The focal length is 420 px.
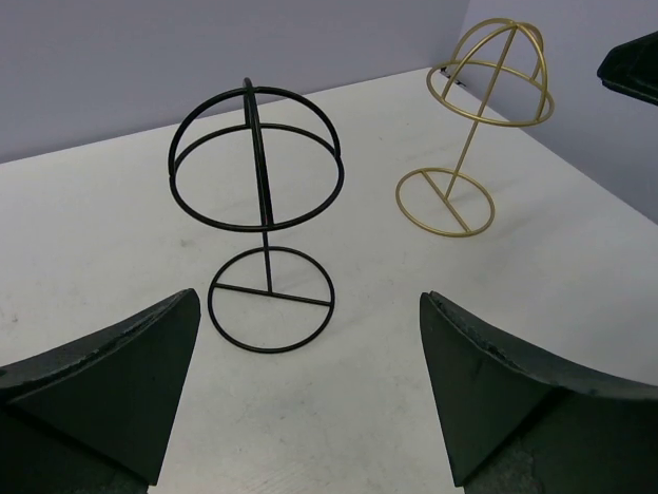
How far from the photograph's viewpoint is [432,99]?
798 millimetres

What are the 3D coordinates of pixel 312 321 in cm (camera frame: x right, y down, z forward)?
(-1.8, 8.2, 45.7)

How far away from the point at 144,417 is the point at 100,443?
2.0 centimetres

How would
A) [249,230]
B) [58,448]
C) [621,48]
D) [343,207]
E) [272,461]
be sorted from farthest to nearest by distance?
[343,207] → [272,461] → [249,230] → [621,48] → [58,448]

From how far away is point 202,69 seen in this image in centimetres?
64.9

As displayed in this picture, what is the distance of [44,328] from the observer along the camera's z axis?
0.423m

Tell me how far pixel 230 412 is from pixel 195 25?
20.92 inches

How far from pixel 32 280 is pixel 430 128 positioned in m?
0.633

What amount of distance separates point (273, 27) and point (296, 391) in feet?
1.827

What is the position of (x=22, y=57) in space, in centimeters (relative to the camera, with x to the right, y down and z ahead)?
(-38.8, -24.0, 51.8)

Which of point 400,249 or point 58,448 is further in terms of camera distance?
point 400,249

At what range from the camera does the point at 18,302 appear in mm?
440

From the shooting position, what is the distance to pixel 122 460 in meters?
0.093

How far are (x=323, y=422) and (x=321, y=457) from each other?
0.100 feet

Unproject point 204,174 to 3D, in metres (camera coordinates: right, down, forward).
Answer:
(-0.182, -0.105, 0.602)

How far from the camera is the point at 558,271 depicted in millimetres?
536

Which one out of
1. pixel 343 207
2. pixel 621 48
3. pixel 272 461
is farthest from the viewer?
pixel 343 207

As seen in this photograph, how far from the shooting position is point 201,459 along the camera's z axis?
14.05 inches

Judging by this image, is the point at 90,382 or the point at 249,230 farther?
the point at 249,230

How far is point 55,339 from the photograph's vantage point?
0.417 metres

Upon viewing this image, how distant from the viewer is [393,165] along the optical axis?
65.3 cm

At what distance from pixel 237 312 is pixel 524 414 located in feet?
1.344
